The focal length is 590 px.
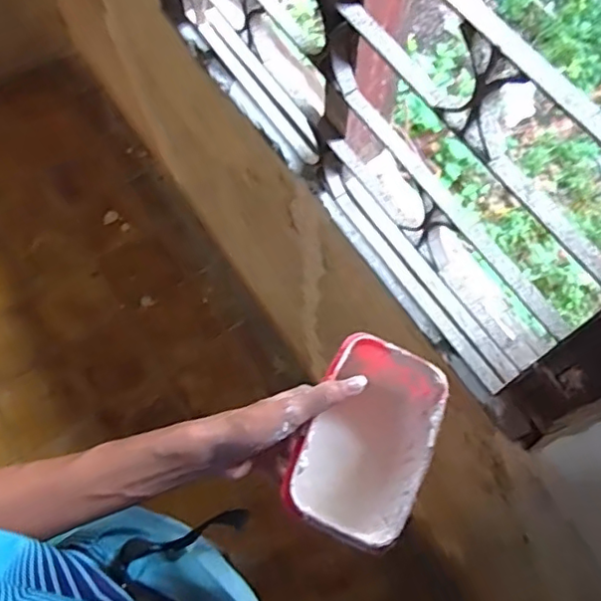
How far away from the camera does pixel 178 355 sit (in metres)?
1.62

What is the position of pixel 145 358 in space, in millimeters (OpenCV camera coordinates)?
(-427, 161, 1624)

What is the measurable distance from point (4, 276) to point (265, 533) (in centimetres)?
102.2

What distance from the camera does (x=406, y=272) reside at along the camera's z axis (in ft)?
2.54

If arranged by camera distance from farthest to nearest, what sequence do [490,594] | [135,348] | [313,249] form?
[135,348]
[490,594]
[313,249]

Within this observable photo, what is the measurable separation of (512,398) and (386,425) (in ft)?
0.78

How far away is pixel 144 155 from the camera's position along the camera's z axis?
1.87m

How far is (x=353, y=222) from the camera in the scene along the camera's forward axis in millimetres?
804

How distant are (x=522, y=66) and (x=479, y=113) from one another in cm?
6.1

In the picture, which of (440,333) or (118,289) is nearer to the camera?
(440,333)

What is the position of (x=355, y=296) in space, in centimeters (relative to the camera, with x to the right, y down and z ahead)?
(10.2, -0.8, 108.5)

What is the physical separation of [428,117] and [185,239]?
2.677ft

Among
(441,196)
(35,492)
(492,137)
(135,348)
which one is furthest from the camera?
(135,348)

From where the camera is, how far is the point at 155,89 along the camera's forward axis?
1.89 metres

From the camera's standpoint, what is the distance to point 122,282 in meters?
1.69

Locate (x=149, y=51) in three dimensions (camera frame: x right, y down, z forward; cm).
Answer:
(-46.8, -77.4, 182.8)

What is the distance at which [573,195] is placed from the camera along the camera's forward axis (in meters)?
1.89

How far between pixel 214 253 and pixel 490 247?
47.39 inches

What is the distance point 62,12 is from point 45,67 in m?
0.22

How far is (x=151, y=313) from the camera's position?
1.67 metres

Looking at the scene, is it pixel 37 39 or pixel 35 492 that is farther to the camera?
pixel 37 39

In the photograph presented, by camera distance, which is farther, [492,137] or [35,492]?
[492,137]

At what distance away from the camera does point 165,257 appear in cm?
170.8
